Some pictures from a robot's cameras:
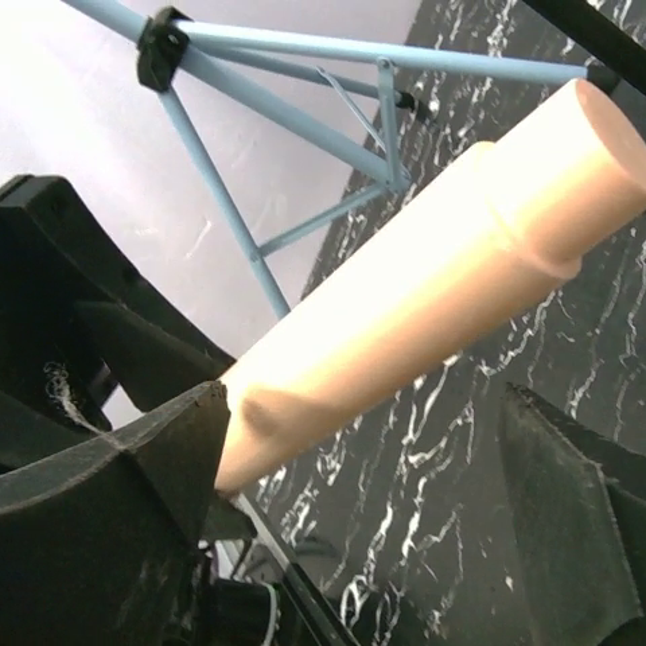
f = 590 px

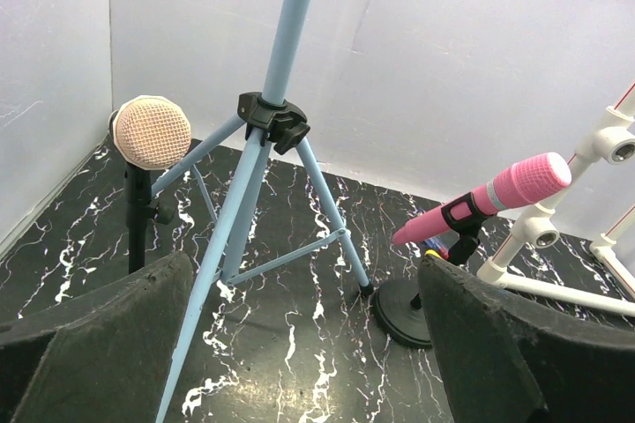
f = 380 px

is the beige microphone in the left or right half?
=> left
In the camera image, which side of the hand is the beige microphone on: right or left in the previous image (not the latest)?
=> right
